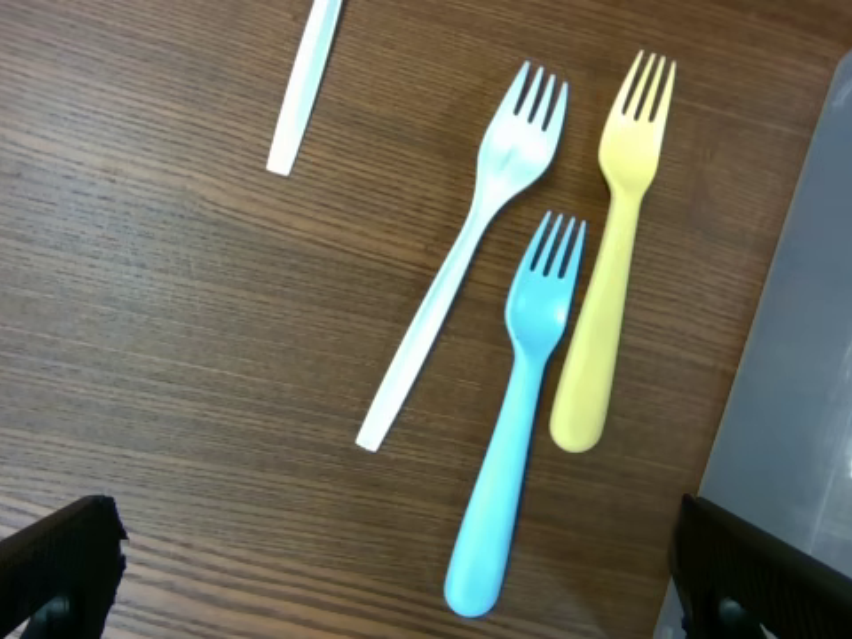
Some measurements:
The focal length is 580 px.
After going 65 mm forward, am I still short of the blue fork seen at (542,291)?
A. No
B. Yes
B. Yes
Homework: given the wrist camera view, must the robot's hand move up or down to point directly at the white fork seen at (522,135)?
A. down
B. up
B. up
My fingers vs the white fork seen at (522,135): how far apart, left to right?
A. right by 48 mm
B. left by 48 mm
A. right by 48 mm
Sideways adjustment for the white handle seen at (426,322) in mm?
right by 12 mm
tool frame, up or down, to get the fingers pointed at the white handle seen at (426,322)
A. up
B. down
B. down
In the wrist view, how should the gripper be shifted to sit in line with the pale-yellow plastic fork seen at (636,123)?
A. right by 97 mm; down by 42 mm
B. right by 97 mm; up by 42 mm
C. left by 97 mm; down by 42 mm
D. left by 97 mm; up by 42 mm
B. right by 97 mm; up by 42 mm
